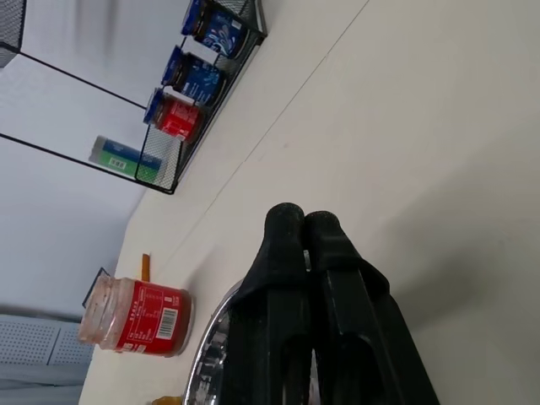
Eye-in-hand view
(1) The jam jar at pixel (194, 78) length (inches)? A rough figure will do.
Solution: About 3 inches.
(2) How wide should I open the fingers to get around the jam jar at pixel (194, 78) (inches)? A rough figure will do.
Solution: About 2 inches.
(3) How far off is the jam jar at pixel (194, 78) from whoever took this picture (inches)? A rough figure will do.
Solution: About 18 inches.
